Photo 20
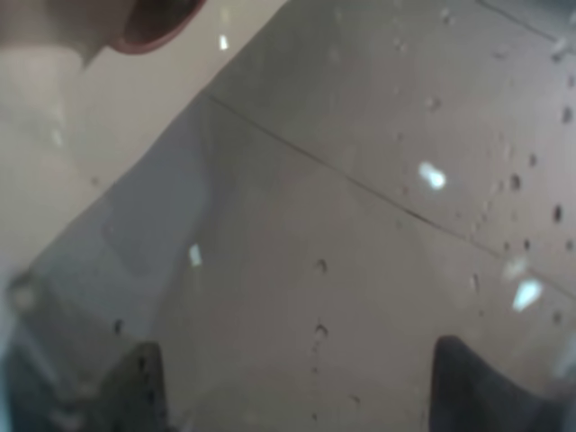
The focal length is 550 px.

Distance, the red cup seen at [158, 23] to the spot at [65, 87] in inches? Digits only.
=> 4.6
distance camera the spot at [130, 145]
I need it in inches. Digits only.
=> 14.0
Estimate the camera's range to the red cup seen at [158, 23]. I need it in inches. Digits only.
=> 6.8
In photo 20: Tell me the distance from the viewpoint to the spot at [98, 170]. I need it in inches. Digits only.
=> 13.2
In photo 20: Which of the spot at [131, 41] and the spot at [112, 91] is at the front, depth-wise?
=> spot at [131, 41]
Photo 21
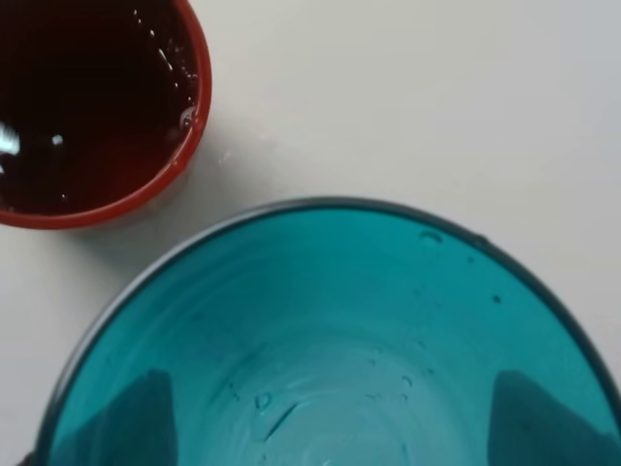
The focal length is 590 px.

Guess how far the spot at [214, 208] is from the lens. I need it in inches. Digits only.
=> 9.9
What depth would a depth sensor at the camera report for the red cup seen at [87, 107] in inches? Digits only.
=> 8.8
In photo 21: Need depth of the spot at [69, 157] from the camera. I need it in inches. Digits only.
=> 8.8
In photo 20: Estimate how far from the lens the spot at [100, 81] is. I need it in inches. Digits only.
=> 11.5
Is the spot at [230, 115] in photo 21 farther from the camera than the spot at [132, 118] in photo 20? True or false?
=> False.
